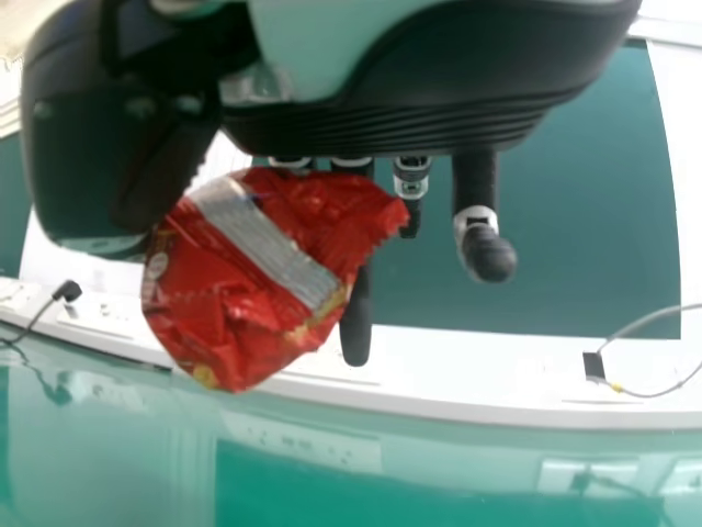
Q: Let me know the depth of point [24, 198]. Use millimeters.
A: about 901 millimeters
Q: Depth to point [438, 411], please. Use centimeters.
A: about 41.0 centimeters
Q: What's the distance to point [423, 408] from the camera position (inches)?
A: about 16.3 inches
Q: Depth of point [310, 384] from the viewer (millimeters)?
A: about 451 millimeters
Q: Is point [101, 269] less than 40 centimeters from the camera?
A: no
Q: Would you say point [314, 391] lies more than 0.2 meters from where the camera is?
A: yes
